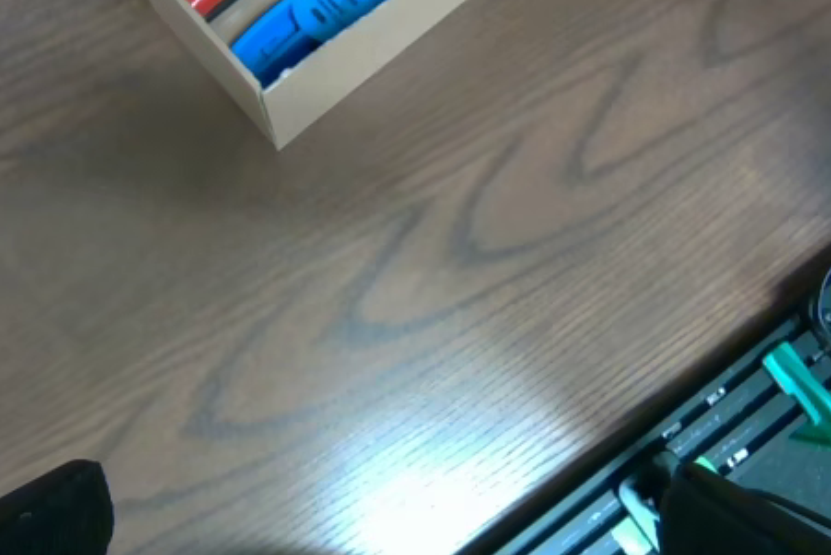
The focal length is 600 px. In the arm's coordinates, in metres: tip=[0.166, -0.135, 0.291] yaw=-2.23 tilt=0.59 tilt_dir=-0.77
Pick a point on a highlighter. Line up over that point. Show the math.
Highlighter: at (299, 21)
Spot straight below the gripper: (345, 392)
Offset right in the picture: about -0.033 m
Offset up in the picture: about 0.239 m
Picture right, in the arm's axes = (cos(yaw), sin(yaw)) = (cos(-2.23), sin(-2.23)) = (-0.612, -0.790)
Picture up, in the arm's axes = (-sin(yaw), cos(yaw)) = (0.790, -0.612)
Move = offset right * picture right + offset up * picture up = -0.033 * (-0.612, -0.790) + 0.239 * (0.790, -0.612) = (0.209, -0.120) m
Goal = tip + move = (0.166, -0.135) + (0.209, -0.120) = (0.375, -0.255) m
Distance to move = sqrt(0.209^2 + (-0.120)^2) = 0.241 m
Already lined up (within 0.02 m)? 0.241 >= 0.02, so no
